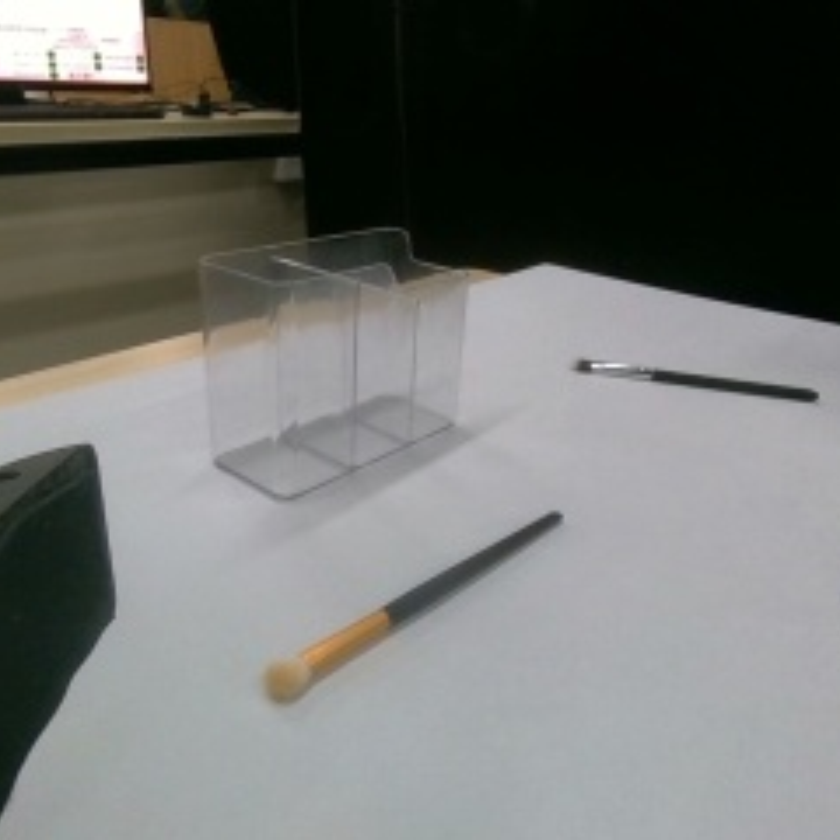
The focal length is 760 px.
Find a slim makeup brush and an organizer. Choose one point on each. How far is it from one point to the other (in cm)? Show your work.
Slim makeup brush: pixel (292, 673), depth ≈ 23.7 cm
Organizer: pixel (334, 316), depth ≈ 32.8 cm
Gap in the image plane ≈ 12.4 cm
Depth gap = 32.8 − 23.7 = 9.1 cm
Straight-line distance = √(gap in the image plane² + depth gap²) = √(12.4² + 9.1²) = 15.4 cm
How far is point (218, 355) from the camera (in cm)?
34.2
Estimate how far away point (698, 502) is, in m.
0.361
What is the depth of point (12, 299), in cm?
149.6
